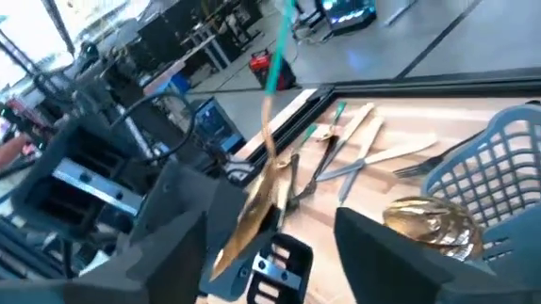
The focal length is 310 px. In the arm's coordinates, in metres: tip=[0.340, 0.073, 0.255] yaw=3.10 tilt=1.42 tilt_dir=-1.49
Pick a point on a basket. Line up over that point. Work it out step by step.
Basket: at (489, 178)
Where the gripper would land: below the picture
Gap right in the picture ≈ 0.115 m
Gap up in the picture ≈ 0.131 m
Picture right, in the arm's axes = (cos(yaw), sin(yaw)) = (cos(3.10), sin(3.10)) = (-0.999, 0.042)
Picture up, in the arm's axes = (-sin(yaw), cos(yaw)) = (-0.042, -0.999)
Move = gap right × picture right + gap up × picture up = 0.115 × (-0.999, 0.042) + 0.131 × (-0.042, -0.999) = (-0.120, -0.126) m
Target = tip + move = (0.340, 0.073) + (-0.120, -0.126) = (0.220, -0.053) m
Distance to move = √((-0.120)² + (-0.126)²) = 0.174 m
Already lined up (within 0.02 m)? 0.174 ≥ 0.02, so no
